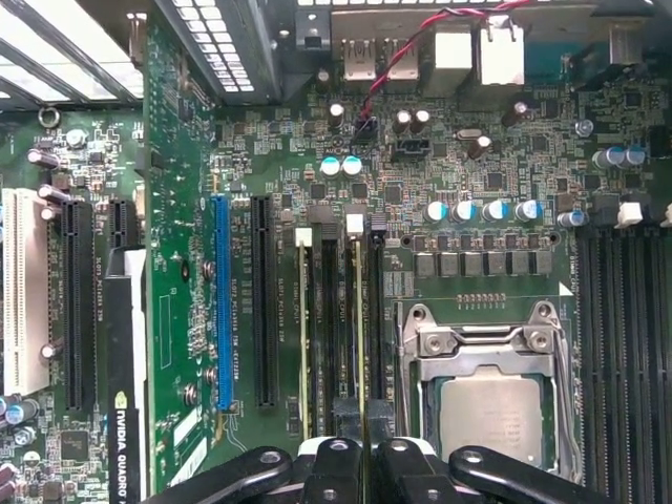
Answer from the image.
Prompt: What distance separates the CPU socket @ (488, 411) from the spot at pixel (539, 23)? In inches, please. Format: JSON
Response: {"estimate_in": 6.3}

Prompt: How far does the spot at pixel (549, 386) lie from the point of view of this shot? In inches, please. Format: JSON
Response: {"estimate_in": 7.1}

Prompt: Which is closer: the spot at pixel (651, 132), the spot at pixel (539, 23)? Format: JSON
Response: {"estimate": "spot at pixel (539, 23)"}

